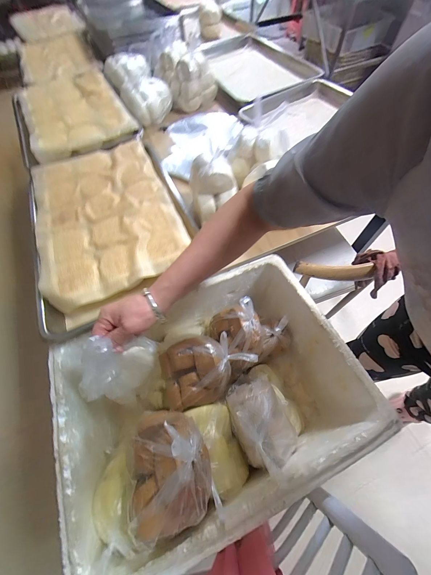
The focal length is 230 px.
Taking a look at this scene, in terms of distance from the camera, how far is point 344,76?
6.077 feet

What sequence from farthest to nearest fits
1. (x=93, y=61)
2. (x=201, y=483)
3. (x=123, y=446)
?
(x=93, y=61) > (x=123, y=446) > (x=201, y=483)

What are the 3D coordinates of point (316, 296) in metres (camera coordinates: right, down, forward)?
(0.387, 0.034, 0.871)

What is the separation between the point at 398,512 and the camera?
941mm

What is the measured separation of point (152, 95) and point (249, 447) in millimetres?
1089

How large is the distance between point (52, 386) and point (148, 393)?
0.245 m

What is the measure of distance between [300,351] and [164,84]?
1.039 m

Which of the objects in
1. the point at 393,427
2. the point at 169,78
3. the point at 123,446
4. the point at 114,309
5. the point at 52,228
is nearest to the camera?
the point at 114,309

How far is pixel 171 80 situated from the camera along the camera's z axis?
0.829 metres

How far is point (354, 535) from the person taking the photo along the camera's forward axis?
0.995 feet

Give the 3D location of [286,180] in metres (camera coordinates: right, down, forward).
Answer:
(0.085, -0.129, 0.272)

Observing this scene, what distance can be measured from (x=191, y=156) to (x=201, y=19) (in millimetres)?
959

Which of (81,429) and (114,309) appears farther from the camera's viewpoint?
(81,429)

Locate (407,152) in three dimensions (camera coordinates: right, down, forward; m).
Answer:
(0.138, -0.097, 0.163)

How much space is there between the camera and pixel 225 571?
381 mm

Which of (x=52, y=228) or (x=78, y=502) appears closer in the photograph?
(x=78, y=502)

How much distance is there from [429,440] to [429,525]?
0.311 metres

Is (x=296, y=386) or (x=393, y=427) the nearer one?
(x=393, y=427)

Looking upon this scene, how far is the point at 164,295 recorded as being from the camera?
1.049ft

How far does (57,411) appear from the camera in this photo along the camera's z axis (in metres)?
0.431

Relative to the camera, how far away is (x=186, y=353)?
1.690 feet

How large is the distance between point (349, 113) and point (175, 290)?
0.879 ft

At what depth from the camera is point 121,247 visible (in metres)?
0.532
